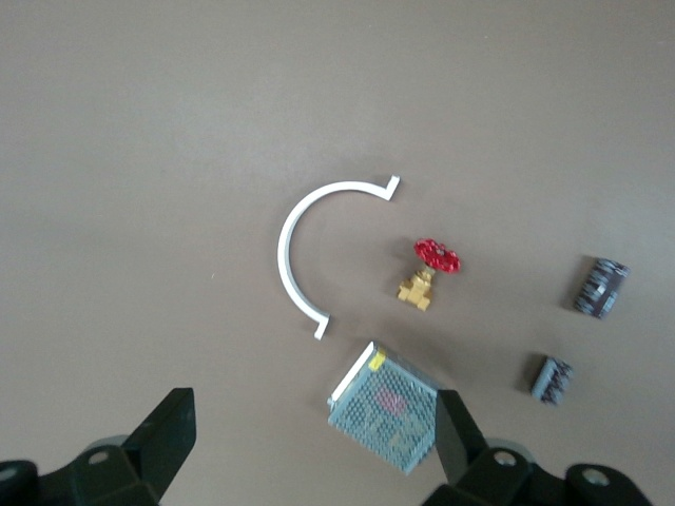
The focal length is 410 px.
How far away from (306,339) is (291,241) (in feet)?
0.388

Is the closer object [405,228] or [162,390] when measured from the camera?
[405,228]

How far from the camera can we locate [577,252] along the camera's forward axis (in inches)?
17.80

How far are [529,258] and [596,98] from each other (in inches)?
7.19

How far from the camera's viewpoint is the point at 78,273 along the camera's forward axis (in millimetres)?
500

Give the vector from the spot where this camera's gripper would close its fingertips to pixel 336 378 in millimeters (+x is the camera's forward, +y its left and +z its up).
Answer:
(327, -6, -84)

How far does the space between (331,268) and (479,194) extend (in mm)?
185

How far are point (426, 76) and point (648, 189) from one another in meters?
0.269

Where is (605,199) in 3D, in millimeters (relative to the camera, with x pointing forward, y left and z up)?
(443, -289, 63)

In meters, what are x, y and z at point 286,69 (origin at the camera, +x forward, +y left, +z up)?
(0.451, 0.060, 0.209)

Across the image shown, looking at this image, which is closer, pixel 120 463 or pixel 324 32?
pixel 120 463

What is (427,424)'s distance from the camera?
1.499ft

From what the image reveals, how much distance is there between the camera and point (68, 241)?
0.496 metres

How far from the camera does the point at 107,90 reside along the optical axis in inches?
18.46

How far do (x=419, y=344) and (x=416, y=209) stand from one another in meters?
0.157

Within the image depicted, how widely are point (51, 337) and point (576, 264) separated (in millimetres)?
640

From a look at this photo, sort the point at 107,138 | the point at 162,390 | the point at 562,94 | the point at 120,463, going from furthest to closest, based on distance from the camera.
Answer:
1. the point at 162,390
2. the point at 107,138
3. the point at 562,94
4. the point at 120,463

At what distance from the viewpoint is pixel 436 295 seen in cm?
47.0

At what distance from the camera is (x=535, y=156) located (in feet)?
1.453

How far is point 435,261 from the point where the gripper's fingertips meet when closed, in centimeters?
28.7

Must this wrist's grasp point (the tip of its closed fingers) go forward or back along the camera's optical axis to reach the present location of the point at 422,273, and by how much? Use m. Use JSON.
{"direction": "forward", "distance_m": 0.283}

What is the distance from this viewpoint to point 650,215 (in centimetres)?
44.1

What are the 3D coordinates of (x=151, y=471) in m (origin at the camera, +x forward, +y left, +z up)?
(0.119, 0.056, -0.063)

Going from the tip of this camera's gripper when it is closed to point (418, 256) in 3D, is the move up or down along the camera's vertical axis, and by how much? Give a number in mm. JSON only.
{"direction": "up", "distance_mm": 63}

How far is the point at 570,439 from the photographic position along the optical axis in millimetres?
479

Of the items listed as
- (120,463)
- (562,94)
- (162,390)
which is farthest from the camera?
(162,390)
